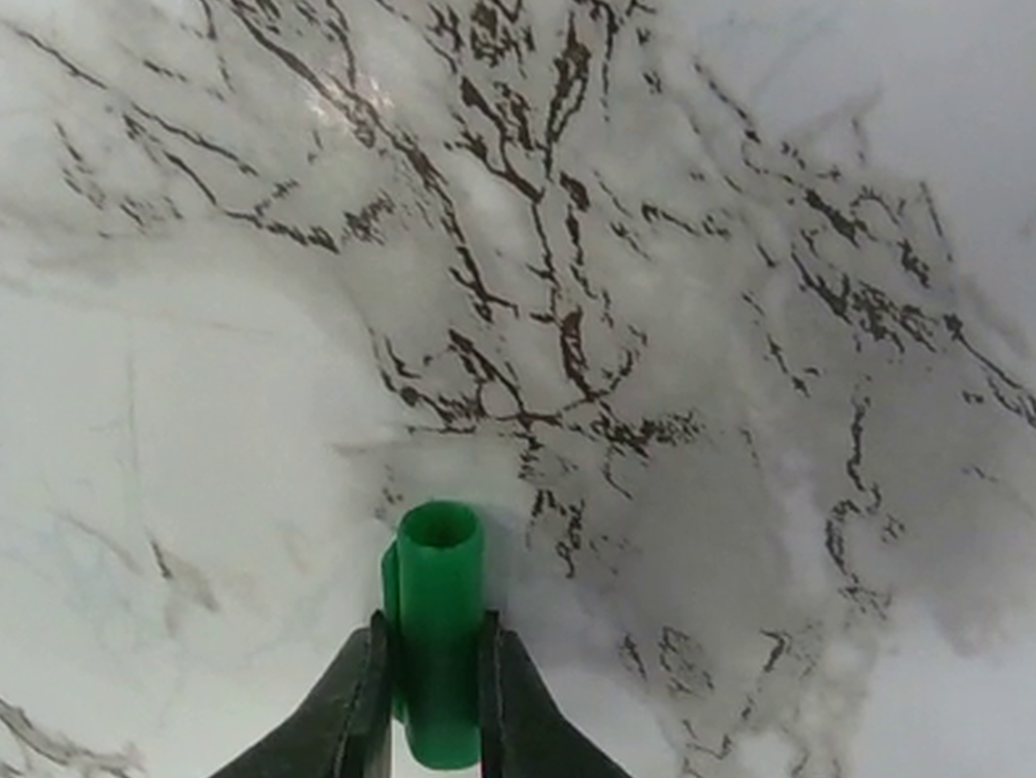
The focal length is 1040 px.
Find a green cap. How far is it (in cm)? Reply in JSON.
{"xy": [437, 584], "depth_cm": 13.2}
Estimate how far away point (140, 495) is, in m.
0.141
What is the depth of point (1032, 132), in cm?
9.9
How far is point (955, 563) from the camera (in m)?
0.132
